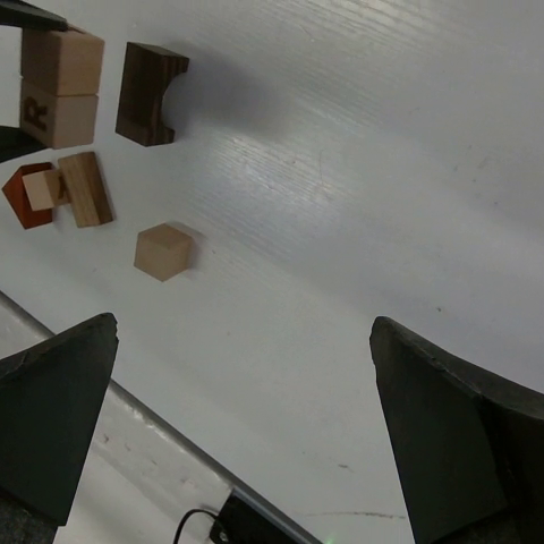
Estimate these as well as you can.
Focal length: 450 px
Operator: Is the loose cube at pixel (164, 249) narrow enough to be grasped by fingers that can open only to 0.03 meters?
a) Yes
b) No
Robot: b
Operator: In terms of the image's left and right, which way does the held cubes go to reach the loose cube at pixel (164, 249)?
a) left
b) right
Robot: b
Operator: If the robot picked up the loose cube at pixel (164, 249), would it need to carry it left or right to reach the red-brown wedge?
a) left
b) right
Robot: a
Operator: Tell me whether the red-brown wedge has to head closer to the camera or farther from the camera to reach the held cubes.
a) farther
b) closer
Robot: b
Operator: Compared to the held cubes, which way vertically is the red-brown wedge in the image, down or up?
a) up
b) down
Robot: b
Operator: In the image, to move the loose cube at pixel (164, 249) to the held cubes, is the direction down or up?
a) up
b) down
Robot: a
